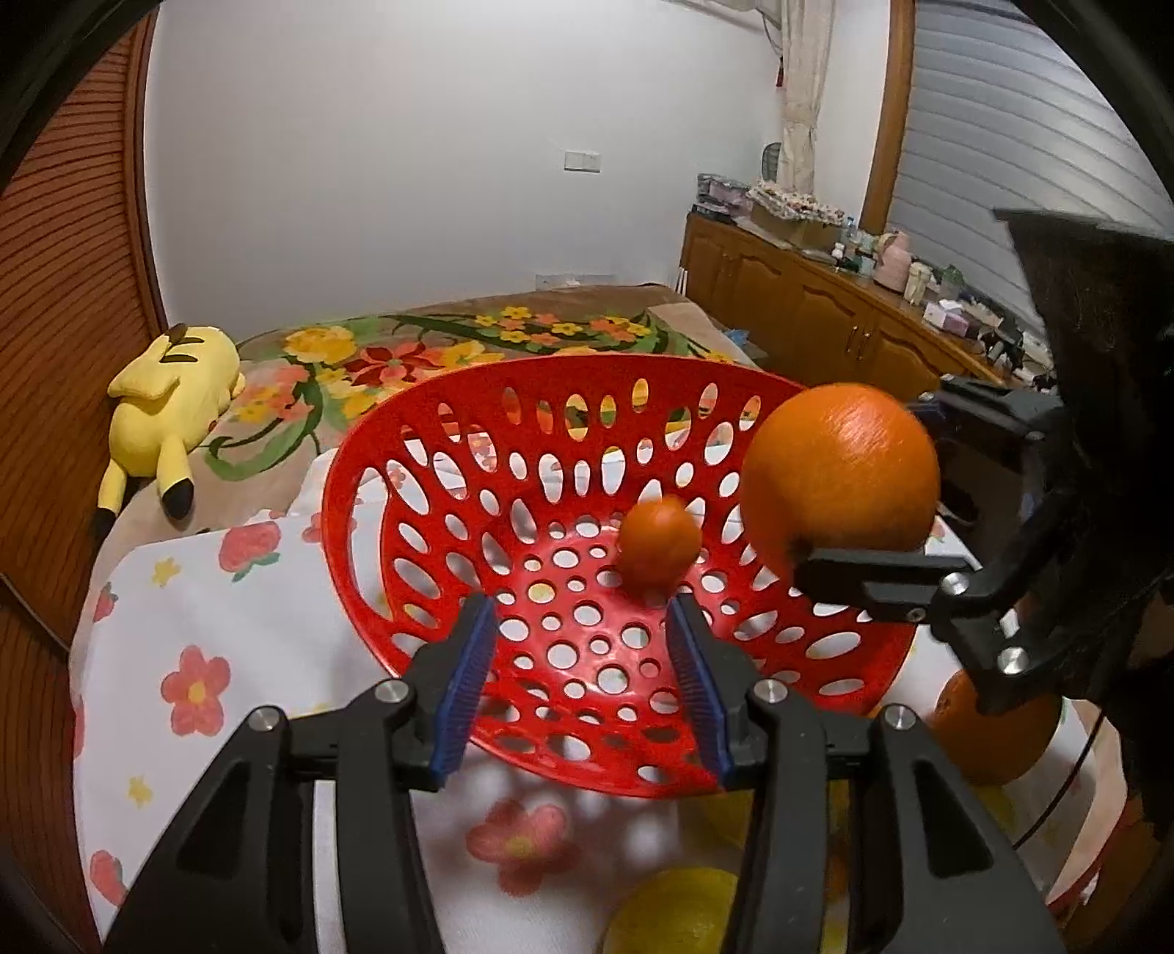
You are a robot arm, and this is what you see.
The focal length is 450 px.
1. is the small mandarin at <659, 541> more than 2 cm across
Yes.
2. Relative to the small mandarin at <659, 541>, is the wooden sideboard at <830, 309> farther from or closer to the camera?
Farther.
